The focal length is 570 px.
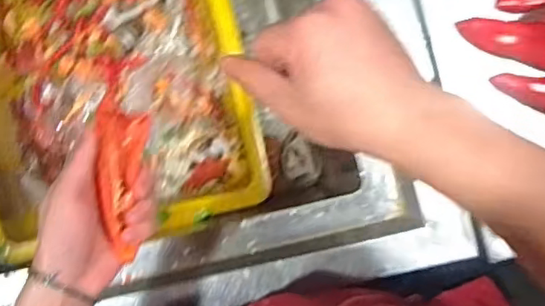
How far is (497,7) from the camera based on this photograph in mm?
605

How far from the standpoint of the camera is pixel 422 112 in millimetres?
307

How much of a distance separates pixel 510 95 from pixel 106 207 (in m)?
0.41

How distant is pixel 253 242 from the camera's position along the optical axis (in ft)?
1.98

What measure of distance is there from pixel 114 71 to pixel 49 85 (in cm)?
11.0

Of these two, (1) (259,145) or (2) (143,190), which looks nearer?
(2) (143,190)

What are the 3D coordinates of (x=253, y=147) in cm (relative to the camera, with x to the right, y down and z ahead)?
(-2.7, -0.6, 70.9)

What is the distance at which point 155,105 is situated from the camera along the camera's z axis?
2.507 feet

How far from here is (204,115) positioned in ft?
2.58

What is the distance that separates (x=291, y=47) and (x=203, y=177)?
485 mm

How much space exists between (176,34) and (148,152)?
0.17 m

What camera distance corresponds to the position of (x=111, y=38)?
2.538 feet

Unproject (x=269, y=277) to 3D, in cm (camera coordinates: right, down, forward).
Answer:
(-0.6, 12.7, 58.7)

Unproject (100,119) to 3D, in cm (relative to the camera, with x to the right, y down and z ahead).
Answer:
(-12.8, -2.5, 41.0)

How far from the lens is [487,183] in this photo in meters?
0.30

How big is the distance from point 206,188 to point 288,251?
21.3 cm

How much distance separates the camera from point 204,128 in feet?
2.59

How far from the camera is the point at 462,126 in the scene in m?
0.31

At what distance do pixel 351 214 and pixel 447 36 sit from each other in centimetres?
19.7
